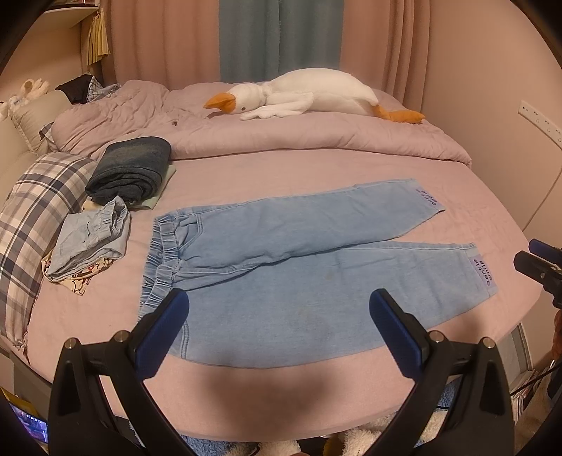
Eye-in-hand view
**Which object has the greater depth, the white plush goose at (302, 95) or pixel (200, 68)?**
Pixel (200, 68) is further away.

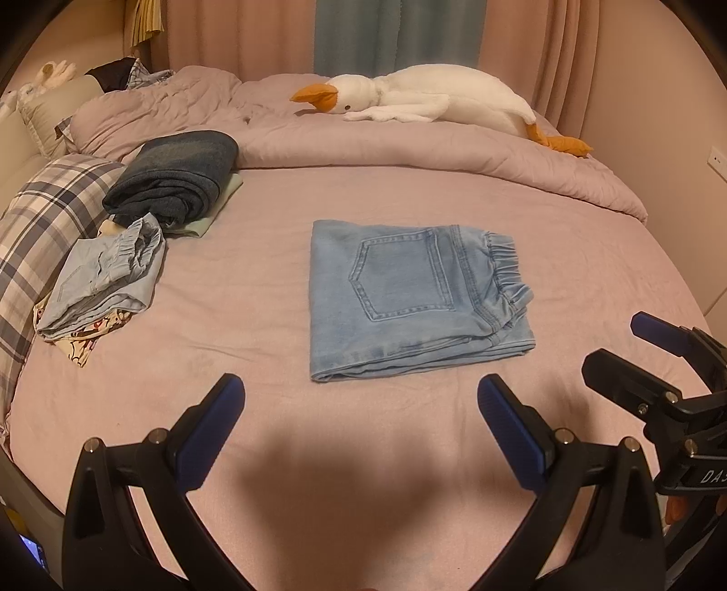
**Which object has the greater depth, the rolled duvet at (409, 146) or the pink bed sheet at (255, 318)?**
The rolled duvet is further away.

